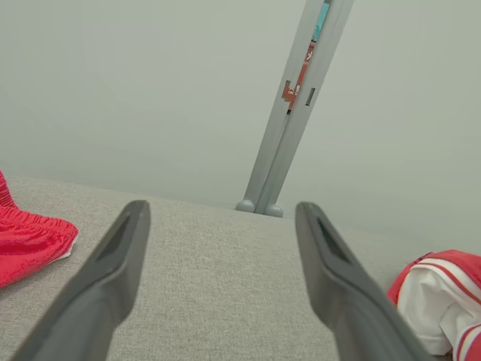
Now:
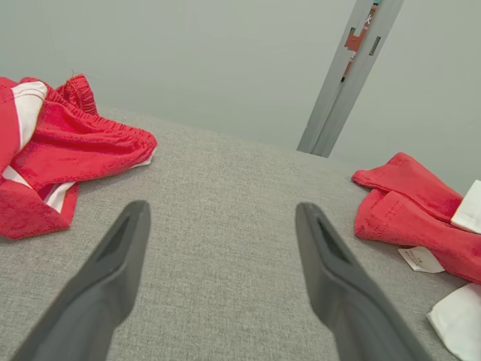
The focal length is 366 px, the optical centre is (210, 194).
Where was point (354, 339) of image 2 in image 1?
on the gripper
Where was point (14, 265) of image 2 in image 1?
out of view
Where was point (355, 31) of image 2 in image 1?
[290, 84]
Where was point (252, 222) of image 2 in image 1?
[181, 319]
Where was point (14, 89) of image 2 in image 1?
out of view
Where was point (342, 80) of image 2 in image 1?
[280, 135]
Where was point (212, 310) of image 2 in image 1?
out of view
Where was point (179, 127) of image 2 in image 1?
[110, 200]
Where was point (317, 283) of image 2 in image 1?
on the gripper
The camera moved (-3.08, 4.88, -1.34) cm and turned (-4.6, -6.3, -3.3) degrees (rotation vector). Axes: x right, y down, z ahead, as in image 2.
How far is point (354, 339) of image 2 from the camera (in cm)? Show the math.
Same point in image 1: it moves with the camera, so can't triangulate
Depth ≈ 6.7 cm
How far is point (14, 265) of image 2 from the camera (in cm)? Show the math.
Same point in image 1: out of view, so can't triangulate
Depth ≈ 21.9 cm
